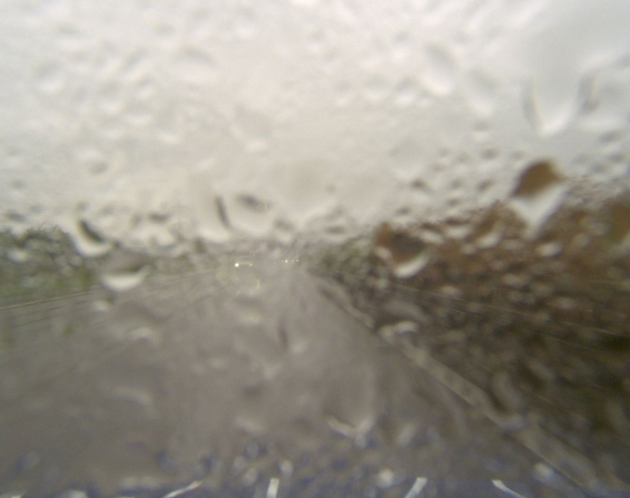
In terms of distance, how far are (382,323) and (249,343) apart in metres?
4.19

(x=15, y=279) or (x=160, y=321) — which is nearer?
(x=160, y=321)

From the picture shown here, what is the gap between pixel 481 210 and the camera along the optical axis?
9955mm

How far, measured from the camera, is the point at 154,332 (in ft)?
32.1

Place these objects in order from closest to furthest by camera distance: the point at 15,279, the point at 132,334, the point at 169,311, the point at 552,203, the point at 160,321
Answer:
the point at 552,203 < the point at 132,334 < the point at 160,321 < the point at 169,311 < the point at 15,279

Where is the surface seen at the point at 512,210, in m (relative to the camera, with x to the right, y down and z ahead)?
(3.21, -0.62, 7.50)

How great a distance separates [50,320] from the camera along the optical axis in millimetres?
11760

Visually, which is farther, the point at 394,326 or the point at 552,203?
the point at 394,326

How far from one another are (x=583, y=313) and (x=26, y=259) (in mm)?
35685

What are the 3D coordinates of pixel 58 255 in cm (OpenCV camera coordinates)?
(-2235, 59, 3564)

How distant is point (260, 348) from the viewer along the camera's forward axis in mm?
7050

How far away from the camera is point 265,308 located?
9237mm

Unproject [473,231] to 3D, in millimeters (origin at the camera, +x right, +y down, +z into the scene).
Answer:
(3247, -352, 9369)

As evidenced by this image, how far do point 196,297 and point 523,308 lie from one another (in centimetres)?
1463

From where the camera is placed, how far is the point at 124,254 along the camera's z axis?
50056mm

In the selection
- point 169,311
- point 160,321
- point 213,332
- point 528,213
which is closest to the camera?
point 528,213

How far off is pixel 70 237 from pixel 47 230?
3.05m

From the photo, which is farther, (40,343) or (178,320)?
(178,320)

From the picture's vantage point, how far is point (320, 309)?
13.5 m

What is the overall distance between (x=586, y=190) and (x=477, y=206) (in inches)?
156

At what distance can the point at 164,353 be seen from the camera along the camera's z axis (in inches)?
295

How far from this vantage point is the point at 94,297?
64.7 ft

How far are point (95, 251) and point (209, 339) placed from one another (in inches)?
1478
